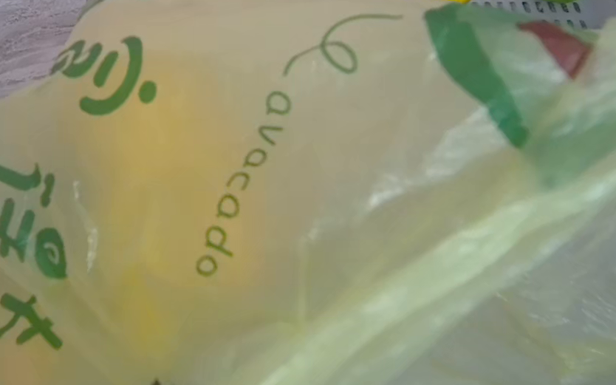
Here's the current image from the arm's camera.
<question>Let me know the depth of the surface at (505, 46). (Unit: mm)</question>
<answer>82 millimetres or so.</answer>
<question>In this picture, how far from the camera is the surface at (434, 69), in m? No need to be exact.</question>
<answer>Roughly 0.08 metres.</answer>
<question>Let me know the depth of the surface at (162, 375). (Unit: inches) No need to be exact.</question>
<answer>That's 3 inches.</answer>
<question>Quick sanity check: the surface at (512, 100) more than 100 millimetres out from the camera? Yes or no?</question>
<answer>No</answer>
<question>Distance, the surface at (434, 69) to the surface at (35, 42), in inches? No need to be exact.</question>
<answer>The distance is about 14 inches.</answer>
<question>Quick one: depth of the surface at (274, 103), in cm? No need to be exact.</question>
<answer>That's 9 centimetres.</answer>
